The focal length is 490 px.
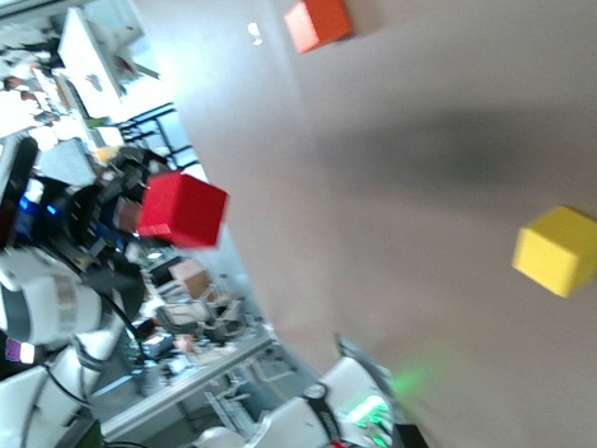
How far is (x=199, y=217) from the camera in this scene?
1.294 feet

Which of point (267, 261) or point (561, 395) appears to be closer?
point (561, 395)

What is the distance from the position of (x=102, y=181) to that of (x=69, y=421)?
15.04 inches

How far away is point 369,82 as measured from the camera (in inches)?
23.49

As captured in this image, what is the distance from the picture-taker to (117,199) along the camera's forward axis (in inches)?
18.26

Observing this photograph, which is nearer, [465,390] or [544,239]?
[544,239]

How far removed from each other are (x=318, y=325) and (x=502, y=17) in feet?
2.897

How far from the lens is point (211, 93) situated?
43.37 inches

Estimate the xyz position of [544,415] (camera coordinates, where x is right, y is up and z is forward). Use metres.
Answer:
(0.295, -0.230, 0.582)

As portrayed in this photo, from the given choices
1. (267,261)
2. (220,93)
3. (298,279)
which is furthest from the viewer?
(267,261)

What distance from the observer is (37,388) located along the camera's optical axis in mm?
643

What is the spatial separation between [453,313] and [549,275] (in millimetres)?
260

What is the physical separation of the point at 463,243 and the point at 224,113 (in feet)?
2.214

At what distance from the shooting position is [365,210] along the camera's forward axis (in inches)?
29.17

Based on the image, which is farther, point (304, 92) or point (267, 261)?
point (267, 261)

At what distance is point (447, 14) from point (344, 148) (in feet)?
0.916

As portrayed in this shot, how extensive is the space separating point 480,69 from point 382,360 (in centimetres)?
63.4

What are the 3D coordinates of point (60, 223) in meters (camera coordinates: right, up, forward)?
(-0.221, 0.001, 0.450)

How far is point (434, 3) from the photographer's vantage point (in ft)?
1.513

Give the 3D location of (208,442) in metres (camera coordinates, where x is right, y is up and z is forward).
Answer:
(-0.186, -0.449, 0.980)

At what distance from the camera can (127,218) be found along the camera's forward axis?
1.509 ft

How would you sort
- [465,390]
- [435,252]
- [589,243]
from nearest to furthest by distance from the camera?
[589,243] → [435,252] → [465,390]

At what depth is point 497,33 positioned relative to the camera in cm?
41.9
